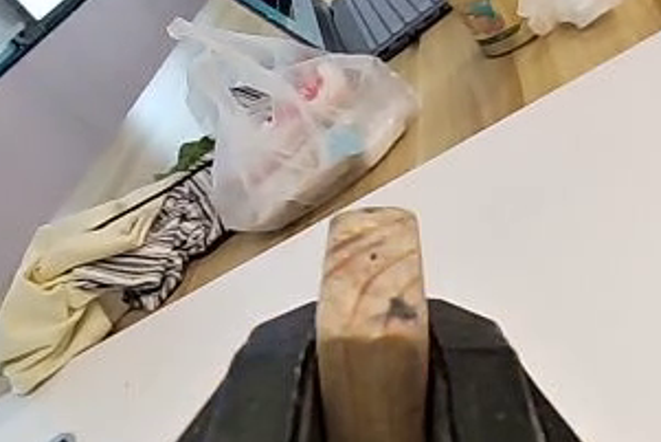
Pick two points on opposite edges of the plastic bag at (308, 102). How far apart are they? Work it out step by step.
Actual size: about 15.6 cm
Edges: (206, 130), (397, 79)
Size in pixels = sqrt((397 - 206)^2 + (130 - 79)^2) = 198 px
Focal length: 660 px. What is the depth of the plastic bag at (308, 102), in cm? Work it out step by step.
Depth = focal length * actual size / size in pixels = 660 * 15.6 / 198 = 52.0 cm
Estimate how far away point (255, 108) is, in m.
0.513
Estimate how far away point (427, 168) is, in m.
0.425
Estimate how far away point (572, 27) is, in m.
0.469
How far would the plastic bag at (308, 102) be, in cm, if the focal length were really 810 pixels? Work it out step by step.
Depth = focal length * actual size / size in pixels = 810 * 15.6 / 198 = 63.8 cm
